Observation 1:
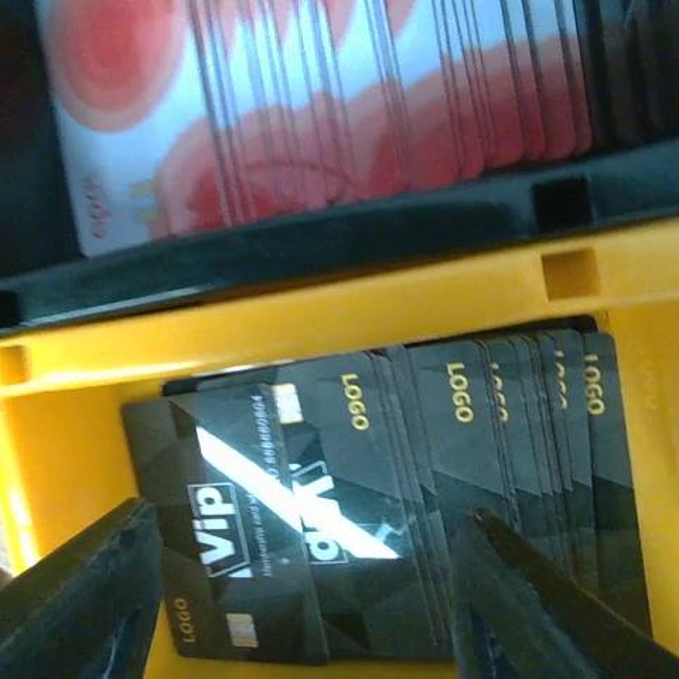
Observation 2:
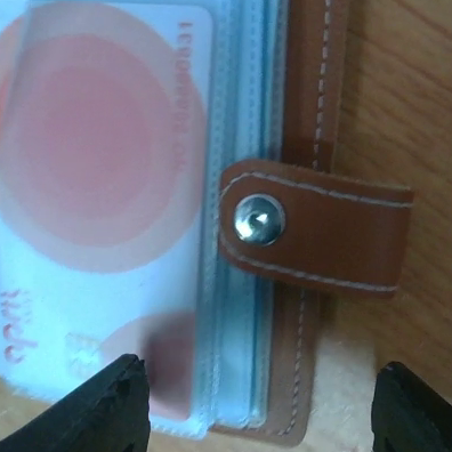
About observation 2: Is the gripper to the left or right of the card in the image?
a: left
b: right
b

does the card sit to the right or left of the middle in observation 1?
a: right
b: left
a

